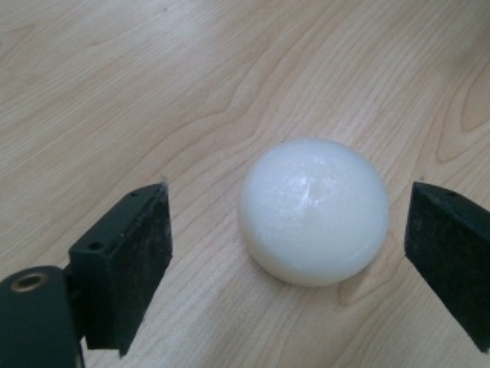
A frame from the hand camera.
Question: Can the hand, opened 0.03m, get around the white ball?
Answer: No

